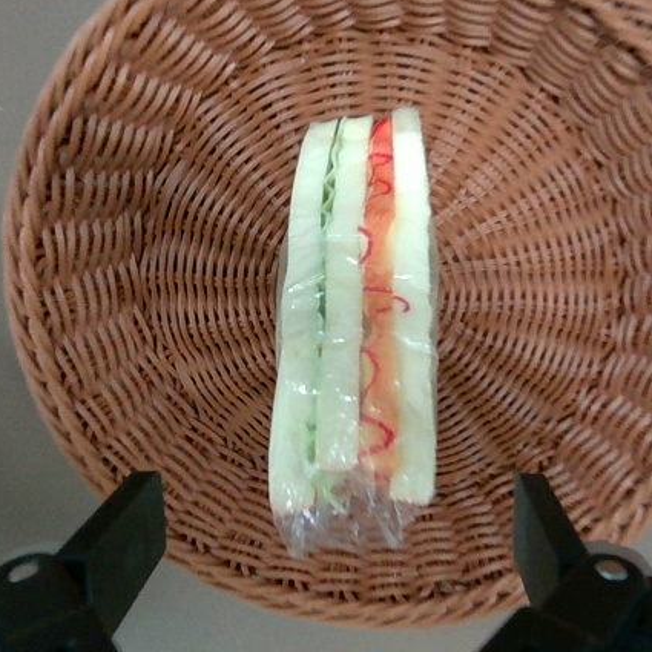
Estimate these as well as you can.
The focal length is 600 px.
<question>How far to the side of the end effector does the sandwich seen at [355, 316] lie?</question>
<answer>Right: 0.2 cm</answer>
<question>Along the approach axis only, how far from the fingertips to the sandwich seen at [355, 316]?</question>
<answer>~2.6 cm</answer>
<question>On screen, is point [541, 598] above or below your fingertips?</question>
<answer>Below</answer>
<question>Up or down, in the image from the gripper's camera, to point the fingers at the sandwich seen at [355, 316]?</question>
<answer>Up</answer>
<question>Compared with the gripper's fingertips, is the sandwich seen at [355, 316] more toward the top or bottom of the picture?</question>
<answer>Top</answer>
